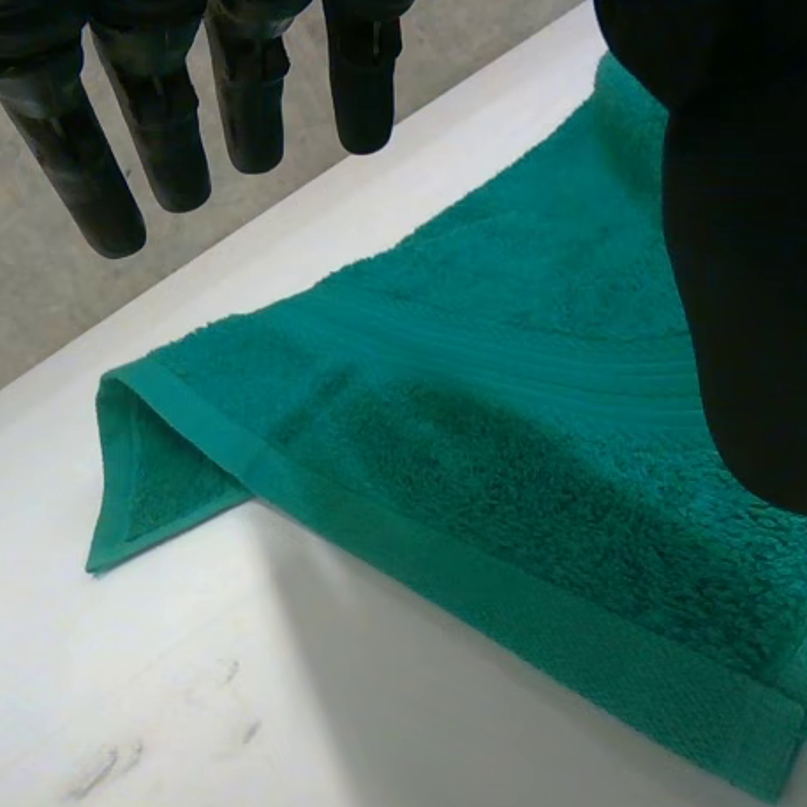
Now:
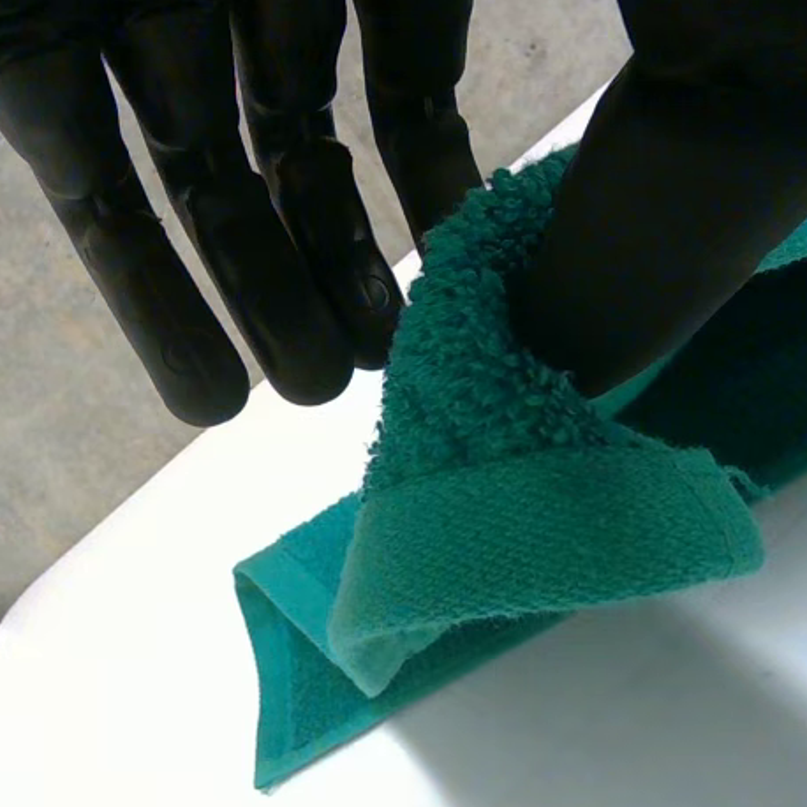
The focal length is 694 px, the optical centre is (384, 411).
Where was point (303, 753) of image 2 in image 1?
[135, 543]
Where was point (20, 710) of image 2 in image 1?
out of view
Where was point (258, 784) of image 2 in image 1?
[89, 568]
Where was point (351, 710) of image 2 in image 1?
[183, 509]
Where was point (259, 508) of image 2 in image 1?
hidden
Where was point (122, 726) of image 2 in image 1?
out of view
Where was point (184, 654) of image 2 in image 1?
[54, 482]
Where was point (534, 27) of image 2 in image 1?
out of view
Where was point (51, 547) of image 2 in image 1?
out of view
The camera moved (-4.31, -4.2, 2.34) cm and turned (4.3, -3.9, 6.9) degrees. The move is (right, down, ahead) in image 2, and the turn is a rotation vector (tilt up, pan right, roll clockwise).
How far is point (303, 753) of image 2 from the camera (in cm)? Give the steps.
In image 1: (135, 543)
Lens distortion: small
Without the rotation = (135, 543) rotated by (-4.3, 3.9, -6.9) degrees = (204, 621)
Shift in y = 621 − 753 = -132 px
Pixels from centre = 621 − 411 = 210 px
Depth = (focal length × move down − pixels from centre × move ahead) ÷ shift = (694 × (-4.2) − 210 × 2.34) ÷ (-132) = (-2914.8 − 491.4) ÷ (-132) = -3406.2 ÷ (-132) = 25.8 cm
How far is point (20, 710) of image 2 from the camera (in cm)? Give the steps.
In image 1: out of view, so can't triangulate
Depth ≈ 46.3 cm
